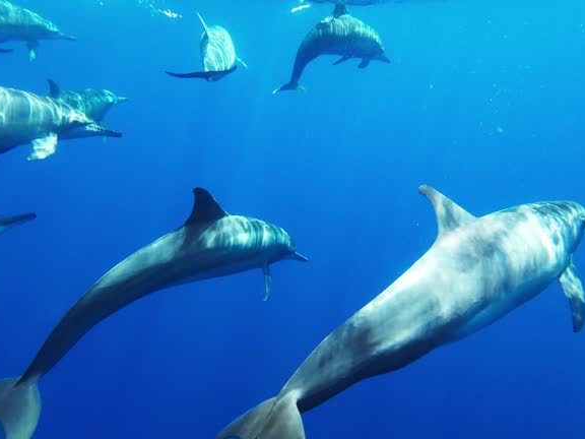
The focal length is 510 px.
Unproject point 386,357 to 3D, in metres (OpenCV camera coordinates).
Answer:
(0.74, 1.09, 4.04)

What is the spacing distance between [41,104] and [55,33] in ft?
36.3

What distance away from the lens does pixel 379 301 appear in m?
4.24

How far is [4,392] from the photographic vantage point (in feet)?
16.7

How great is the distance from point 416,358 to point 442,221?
4.90ft

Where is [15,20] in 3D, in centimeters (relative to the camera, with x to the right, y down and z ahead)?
(-822, -591, 1565)

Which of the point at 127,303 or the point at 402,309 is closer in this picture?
the point at 402,309

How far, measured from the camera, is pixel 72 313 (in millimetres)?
5169

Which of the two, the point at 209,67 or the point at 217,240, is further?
the point at 209,67

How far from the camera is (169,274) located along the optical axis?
558 centimetres

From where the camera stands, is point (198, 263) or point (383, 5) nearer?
point (198, 263)

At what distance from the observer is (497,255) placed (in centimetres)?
486

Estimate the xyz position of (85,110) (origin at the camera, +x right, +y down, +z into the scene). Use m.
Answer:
(-4.68, -2.47, 11.86)

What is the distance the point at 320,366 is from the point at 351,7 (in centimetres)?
2690

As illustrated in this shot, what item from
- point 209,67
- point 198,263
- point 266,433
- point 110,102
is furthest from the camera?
point 110,102

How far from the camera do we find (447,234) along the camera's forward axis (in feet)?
16.2

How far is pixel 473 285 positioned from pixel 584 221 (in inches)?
131

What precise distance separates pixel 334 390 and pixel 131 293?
2.44m

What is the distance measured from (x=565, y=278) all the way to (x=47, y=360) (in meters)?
5.98

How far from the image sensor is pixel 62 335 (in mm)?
5192

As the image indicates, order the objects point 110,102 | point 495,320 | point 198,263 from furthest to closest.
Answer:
point 110,102 > point 198,263 > point 495,320

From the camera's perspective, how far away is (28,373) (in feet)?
16.9

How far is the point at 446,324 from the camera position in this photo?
4291mm
